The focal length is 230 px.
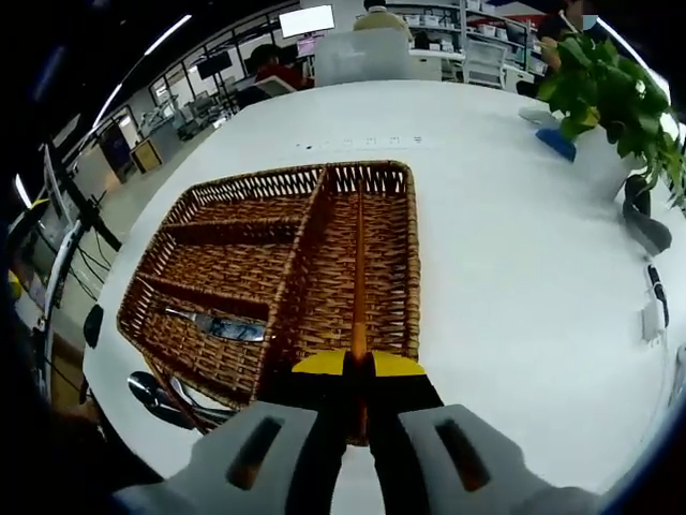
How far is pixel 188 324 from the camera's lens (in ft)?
0.644

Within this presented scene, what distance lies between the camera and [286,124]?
49.9 cm

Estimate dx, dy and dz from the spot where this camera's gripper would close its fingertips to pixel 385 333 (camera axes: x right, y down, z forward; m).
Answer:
(0.012, 0.011, 0.046)

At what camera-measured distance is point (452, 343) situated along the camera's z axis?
163 millimetres

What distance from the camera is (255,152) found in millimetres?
422

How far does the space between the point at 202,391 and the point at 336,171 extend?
0.253 meters

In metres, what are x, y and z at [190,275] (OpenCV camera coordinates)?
(-0.219, 0.033, 0.238)

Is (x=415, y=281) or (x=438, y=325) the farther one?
(x=438, y=325)

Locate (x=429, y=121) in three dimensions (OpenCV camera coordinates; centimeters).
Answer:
(15.3, -27.1, 40.6)

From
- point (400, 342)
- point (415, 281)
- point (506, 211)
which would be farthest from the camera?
point (506, 211)

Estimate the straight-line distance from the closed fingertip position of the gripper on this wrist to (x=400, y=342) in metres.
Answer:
0.048

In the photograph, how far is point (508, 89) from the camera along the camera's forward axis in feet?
5.262

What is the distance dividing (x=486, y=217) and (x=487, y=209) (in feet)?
0.046

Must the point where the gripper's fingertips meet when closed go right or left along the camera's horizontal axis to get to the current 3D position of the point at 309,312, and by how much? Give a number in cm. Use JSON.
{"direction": "left", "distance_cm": 5.3}

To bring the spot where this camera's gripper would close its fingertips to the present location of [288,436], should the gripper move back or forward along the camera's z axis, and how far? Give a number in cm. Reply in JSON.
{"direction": "back", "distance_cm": 8.2}

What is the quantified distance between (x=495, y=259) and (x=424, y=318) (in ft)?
0.329

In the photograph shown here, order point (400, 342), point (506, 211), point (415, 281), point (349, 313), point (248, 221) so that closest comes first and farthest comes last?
point (415, 281)
point (400, 342)
point (349, 313)
point (248, 221)
point (506, 211)

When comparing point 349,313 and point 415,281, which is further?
point 349,313

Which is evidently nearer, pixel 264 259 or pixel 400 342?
pixel 400 342

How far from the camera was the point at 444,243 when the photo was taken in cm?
22.3

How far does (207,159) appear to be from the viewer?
0.481 m

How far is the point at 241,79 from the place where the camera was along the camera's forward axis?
120.89 inches

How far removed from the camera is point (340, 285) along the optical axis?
20.4 cm

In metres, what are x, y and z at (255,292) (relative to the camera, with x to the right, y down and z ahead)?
(-0.102, 0.042, 0.210)

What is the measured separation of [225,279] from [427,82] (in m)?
0.906

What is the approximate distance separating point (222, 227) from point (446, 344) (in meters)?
0.260

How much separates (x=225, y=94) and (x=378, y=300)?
5348mm
